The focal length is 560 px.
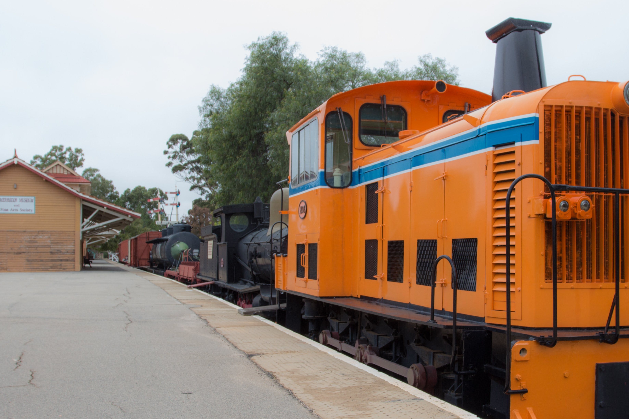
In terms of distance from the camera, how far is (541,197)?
4.01m

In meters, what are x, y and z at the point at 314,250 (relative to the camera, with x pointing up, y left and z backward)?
(-0.52, -0.01, -7.10)

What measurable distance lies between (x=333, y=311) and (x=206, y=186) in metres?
45.6

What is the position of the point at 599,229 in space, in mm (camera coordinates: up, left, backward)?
(-147, -2139, -4087)

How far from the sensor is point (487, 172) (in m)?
4.45

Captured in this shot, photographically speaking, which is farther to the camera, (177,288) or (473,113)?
(177,288)

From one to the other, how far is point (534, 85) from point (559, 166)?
187cm

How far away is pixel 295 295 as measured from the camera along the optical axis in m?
8.31

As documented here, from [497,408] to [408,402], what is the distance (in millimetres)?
741

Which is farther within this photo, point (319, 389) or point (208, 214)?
point (208, 214)

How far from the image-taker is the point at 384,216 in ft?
20.2

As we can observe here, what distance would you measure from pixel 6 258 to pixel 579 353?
32.3 m

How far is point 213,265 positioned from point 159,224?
62.5 meters

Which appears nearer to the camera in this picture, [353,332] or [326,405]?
[326,405]

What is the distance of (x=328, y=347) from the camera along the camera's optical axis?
7.39 m

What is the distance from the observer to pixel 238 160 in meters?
25.5

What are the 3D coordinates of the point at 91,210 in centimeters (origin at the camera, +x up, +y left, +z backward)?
(-8, 1506, -3840)

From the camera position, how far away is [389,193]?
608cm

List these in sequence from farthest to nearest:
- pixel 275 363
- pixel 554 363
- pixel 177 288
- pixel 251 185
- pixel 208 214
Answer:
1. pixel 208 214
2. pixel 251 185
3. pixel 177 288
4. pixel 275 363
5. pixel 554 363

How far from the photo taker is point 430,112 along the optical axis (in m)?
6.92

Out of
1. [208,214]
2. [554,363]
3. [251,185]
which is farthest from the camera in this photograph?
[208,214]

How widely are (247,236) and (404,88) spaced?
8.47m

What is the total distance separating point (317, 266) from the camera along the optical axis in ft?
22.8
